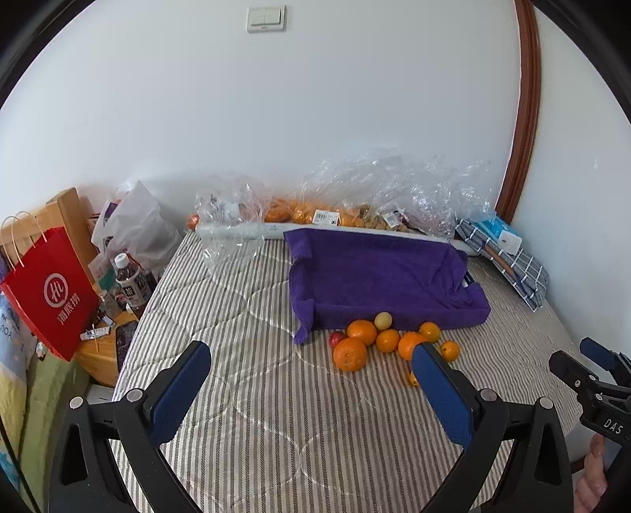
| distance camera to the pale yellow-green fruit | 0.31 m |
| bottle pixel | (130,280) |
| striped mattress visible | True |
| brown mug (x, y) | Not in the image |
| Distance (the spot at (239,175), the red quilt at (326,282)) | Red quilt not visible |
| purple towel (x, y) | (379,276) |
